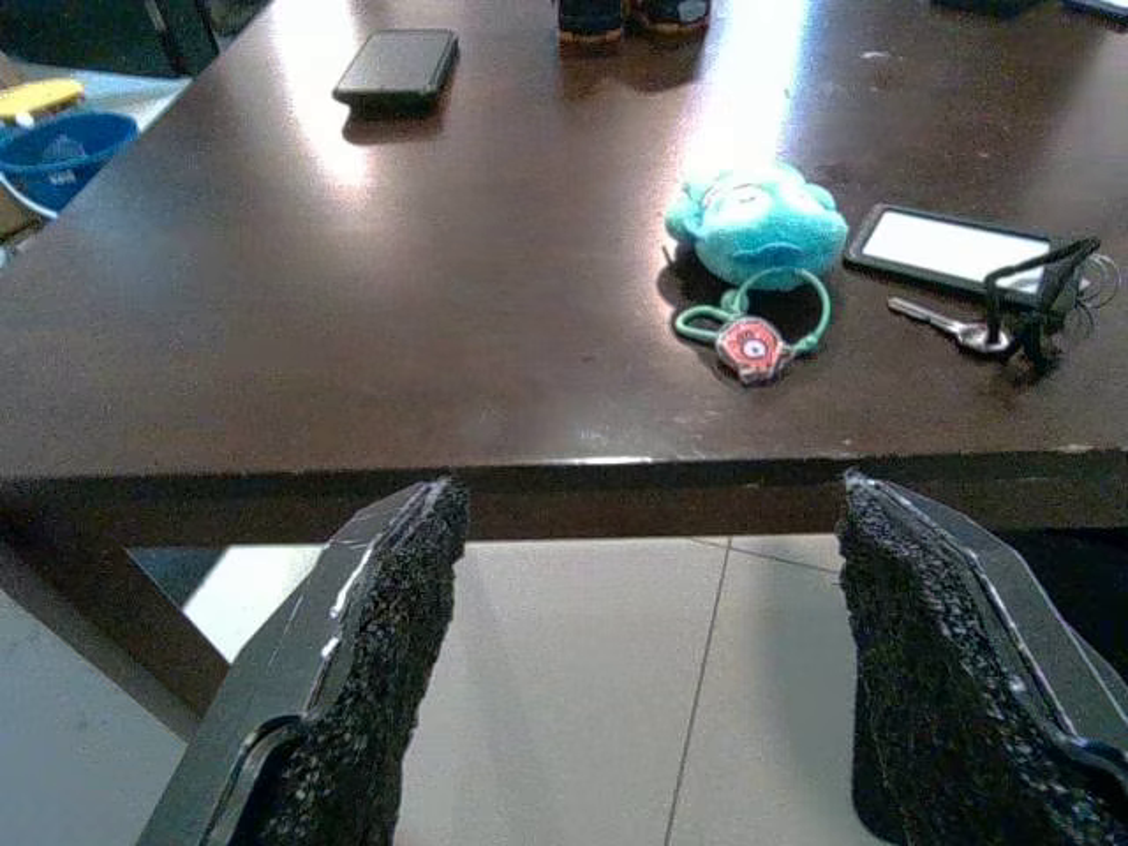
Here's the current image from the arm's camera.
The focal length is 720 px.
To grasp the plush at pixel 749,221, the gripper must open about 77 millimetres.
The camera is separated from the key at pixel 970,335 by 314 millimetres.
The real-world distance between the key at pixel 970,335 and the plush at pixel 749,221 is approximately 108 millimetres.
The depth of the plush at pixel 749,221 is 319 millimetres.
